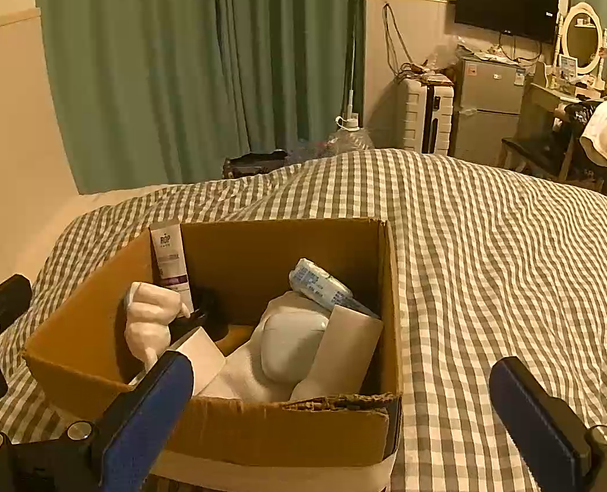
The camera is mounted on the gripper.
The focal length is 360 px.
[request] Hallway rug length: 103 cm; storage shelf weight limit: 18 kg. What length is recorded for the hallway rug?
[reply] 103 cm
[request] which is nearer, the cardboard box at pixel (285,430) or the checked bedspread at pixel (547,281)
[reply] cardboard box
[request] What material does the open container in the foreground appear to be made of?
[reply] It appears to be made of cardboard.
[request] Under 0.42 meters from the camera, the blue star at pixel (147,322)? Yes or no?
[reply] yes
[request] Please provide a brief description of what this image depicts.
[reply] An open box holding a tube and several mostly white items rests on a checked bedspread between two gripper fingers, with a curtain, a suitcase and other furnishings in the background.
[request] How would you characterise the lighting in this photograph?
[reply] The scene has warm, yellowish, somewhat dim indoor lighting.
[request] Farther one, the small fridge at pixel (486,101) or the white-and-purple tube at pixel (170,262)?
[reply] small fridge
